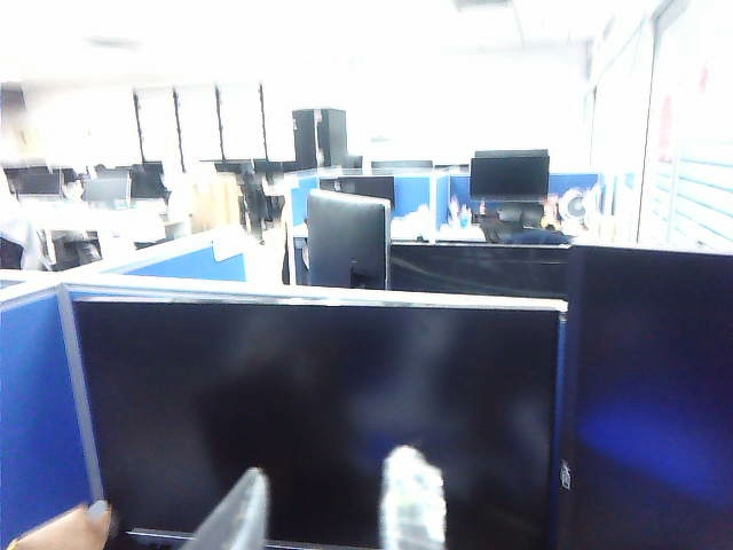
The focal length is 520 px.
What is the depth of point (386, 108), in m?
4.770
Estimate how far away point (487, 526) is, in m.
0.674
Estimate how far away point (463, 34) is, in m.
4.493
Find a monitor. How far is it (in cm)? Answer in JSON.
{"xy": [507, 174], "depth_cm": 362.3}
